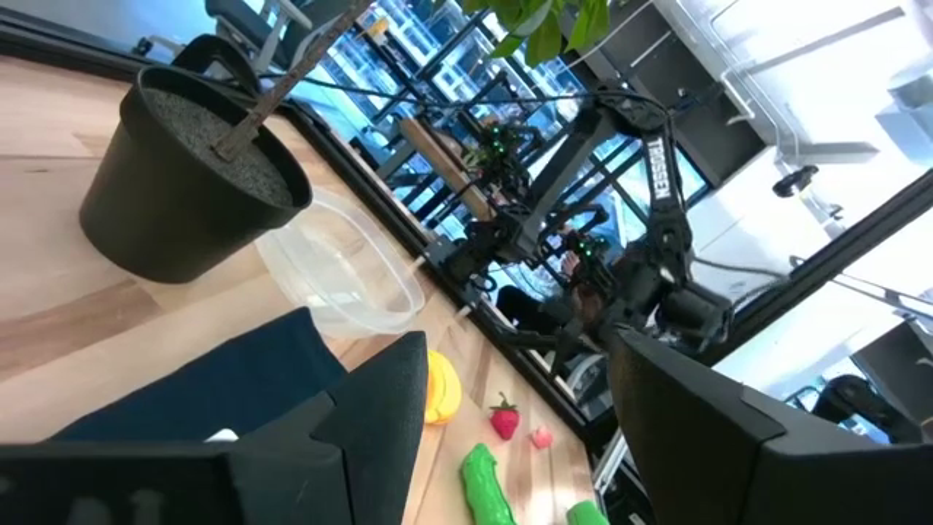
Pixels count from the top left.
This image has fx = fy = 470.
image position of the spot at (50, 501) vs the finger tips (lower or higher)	Lower.
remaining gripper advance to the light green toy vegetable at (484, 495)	21 cm.
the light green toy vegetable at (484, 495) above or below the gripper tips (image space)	Below.
